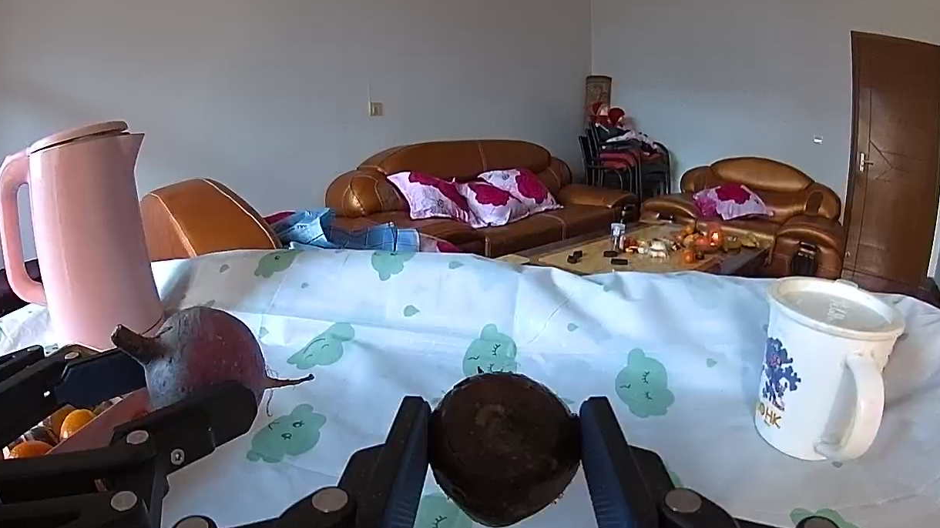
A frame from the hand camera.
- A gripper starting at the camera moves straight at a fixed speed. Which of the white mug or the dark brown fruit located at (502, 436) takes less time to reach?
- the dark brown fruit
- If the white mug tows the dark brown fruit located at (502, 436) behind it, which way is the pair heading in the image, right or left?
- right
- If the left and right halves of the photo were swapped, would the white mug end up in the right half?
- no
